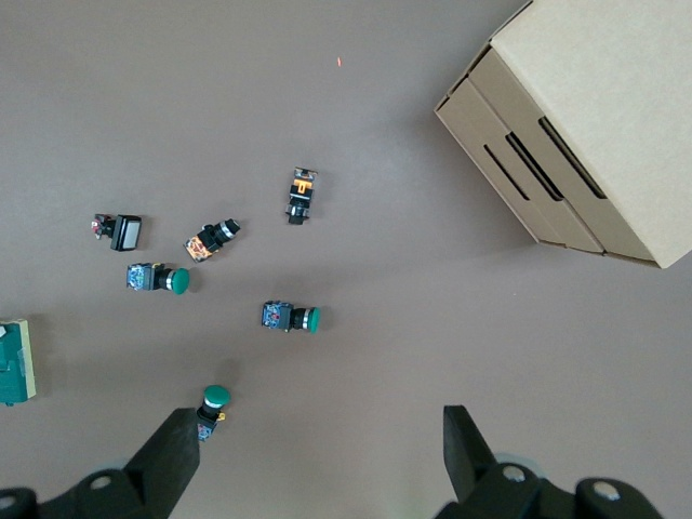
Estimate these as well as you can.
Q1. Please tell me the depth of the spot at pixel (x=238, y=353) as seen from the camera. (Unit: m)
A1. 0.631 m

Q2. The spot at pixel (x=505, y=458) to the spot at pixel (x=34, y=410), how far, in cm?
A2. 73.9 cm

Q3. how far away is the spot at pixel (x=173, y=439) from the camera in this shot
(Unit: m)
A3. 0.128 m

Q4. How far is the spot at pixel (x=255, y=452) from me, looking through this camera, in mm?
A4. 652 mm

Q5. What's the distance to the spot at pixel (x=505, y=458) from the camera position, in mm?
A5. 643 mm

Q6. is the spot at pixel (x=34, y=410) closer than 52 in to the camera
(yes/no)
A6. yes

